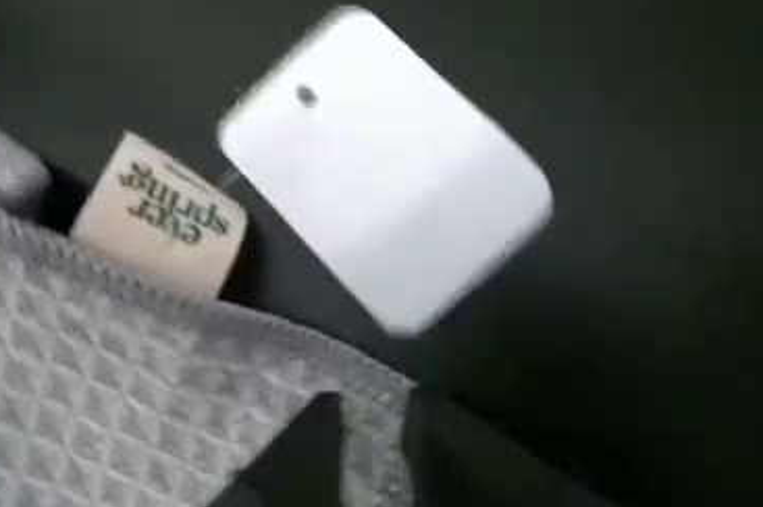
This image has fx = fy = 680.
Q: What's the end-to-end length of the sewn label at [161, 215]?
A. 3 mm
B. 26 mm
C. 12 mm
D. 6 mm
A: B.
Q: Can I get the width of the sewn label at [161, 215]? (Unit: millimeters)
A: 18 mm.
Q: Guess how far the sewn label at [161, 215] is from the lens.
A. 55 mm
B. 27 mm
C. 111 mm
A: C.
